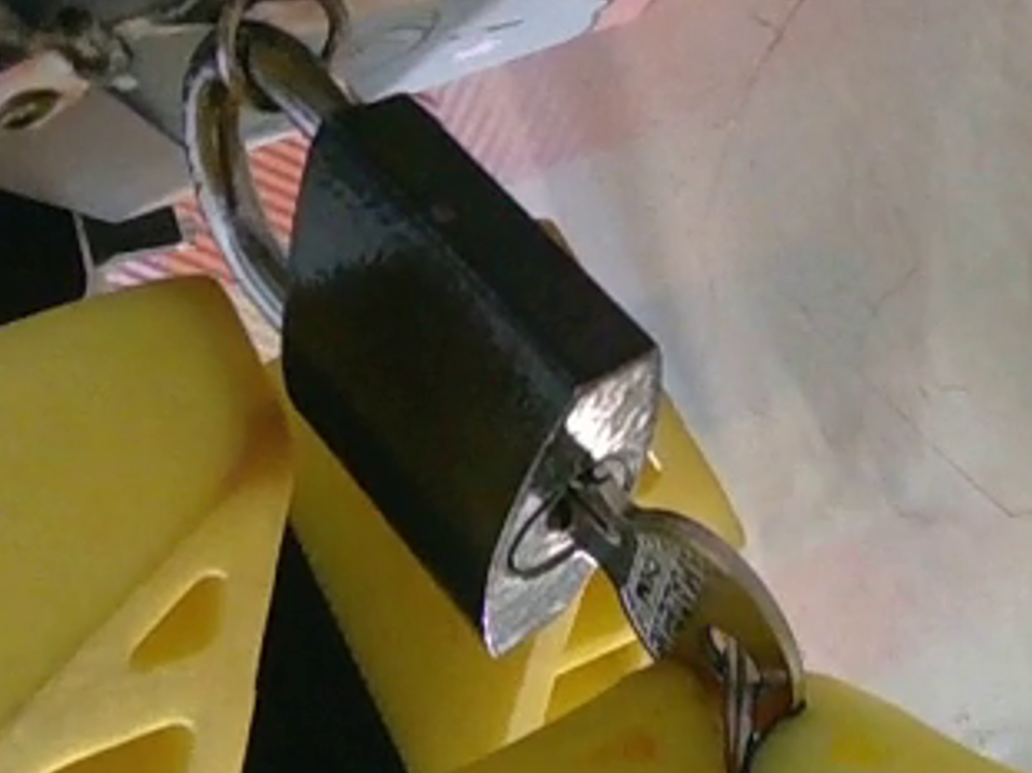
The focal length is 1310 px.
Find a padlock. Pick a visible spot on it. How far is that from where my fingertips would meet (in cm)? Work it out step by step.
Where the fingertips would meet: pixel (732, 748), depth ≈ 9.3 cm
Padlock: pixel (466, 369), depth ≈ 8.4 cm
Forward = object depth − fingertip depth = 8.4 − 9.3 = -0.9 cm
Right of the fingertips ≈ -1.7 cm
Down from the fingertips ≈ -2.8 cm
Total distance = √(forward² + right² + down²) = √((-0.9)² + (-1.7)² + (-2.8)²) = 3.4 cm
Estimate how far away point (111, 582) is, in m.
0.073
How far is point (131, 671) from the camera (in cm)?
7.7
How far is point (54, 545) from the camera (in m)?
0.073
